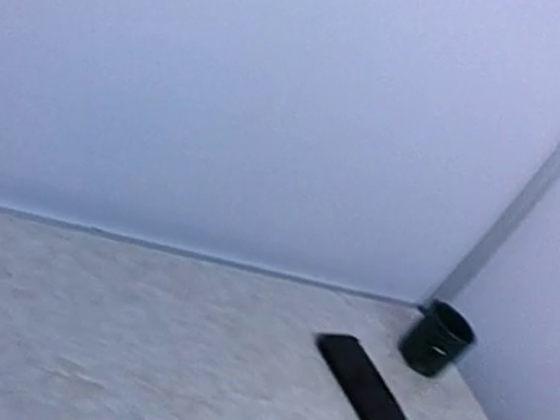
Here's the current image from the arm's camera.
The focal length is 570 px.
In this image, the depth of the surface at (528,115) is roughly 84.6 centimetres.
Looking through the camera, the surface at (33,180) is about 59.4 centimetres away.
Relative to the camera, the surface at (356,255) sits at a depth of 88.8 centimetres.
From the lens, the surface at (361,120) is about 72.4 centimetres away.
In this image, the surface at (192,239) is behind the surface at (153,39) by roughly 18.4 centimetres.
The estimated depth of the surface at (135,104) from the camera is 59.1 centimetres.
